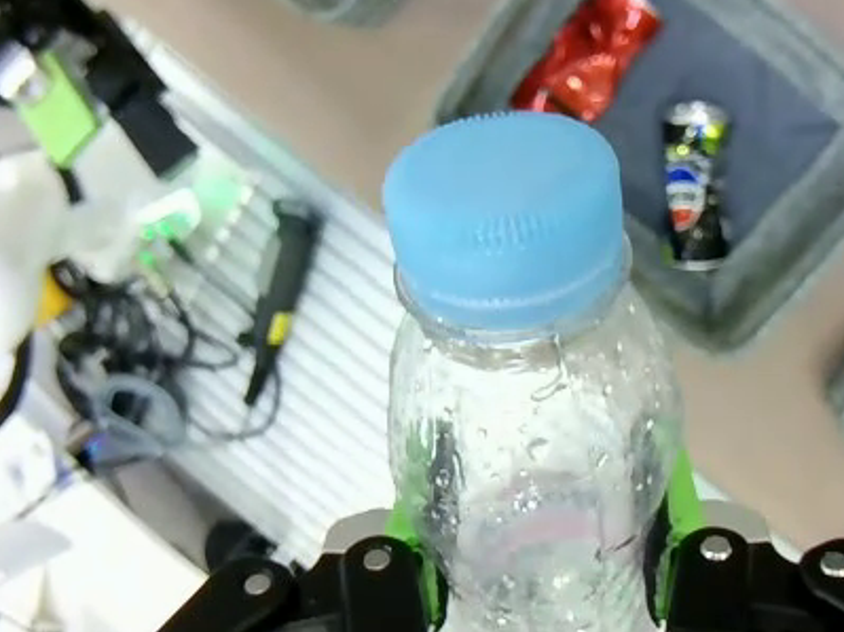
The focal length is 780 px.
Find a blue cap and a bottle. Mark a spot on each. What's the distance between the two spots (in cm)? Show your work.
Blue cap: at (502, 203), depth ≈ 9.2 cm
Bottle: at (536, 432), depth ≈ 10.4 cm
Gap in the image plane ≈ 3.0 cm
Depth gap = 10.4 - 9.2 = 1.2 cm
Distance = sqrt(gap in the image plane^2 + depth gap^2) = sqrt(3.0^2 + 1.2^2) = 3.2 cm
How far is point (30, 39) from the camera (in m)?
0.238
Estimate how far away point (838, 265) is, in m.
0.567
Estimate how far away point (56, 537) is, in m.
0.789
